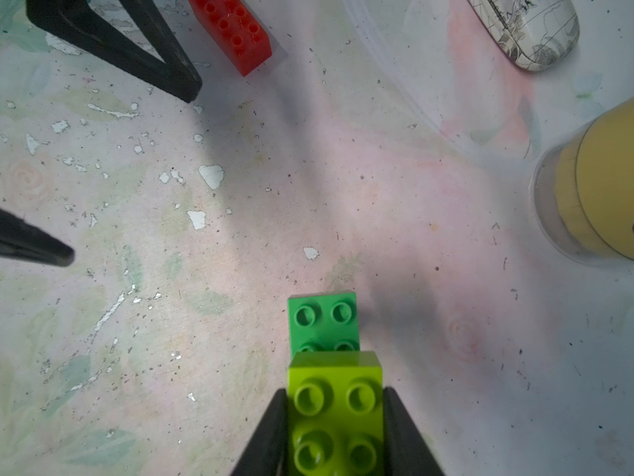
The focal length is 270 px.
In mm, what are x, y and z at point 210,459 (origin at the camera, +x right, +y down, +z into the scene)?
(-82, 158, 205)

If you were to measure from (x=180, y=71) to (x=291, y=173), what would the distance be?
0.107 metres

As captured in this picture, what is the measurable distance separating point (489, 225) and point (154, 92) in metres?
0.311

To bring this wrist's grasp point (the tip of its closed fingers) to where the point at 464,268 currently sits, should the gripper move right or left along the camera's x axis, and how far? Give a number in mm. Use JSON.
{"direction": "right", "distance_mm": 124}

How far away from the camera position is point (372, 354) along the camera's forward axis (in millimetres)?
93

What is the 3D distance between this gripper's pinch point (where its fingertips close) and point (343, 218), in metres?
0.154

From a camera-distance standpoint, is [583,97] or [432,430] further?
[583,97]

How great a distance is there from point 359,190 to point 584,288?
0.218 m

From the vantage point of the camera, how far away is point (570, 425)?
0.214 m

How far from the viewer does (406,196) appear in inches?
9.22

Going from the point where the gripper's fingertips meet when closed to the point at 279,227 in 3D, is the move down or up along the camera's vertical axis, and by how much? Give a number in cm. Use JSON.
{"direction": "up", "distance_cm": 6.1}

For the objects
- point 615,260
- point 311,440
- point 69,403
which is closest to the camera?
point 311,440

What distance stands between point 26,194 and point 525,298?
0.422m

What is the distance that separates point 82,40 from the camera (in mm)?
133

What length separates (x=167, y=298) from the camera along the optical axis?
21.8 centimetres

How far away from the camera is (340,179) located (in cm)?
23.4

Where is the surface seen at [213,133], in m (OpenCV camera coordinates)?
(-0.088, -0.083, 0.235)

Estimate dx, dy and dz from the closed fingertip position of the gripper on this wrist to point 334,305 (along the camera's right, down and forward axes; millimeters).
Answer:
(2, -29, 7)

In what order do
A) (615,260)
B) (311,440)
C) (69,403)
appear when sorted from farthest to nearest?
(615,260), (69,403), (311,440)

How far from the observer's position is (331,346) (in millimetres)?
101

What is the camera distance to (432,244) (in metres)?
0.230

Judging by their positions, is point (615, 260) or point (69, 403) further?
point (615, 260)

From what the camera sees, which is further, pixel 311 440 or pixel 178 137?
pixel 178 137

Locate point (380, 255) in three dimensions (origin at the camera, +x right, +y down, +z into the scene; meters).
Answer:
(0.055, 0.014, 0.227)

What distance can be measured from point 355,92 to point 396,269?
0.153 metres

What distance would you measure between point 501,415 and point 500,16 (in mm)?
320

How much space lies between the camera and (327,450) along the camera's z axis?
0.076m
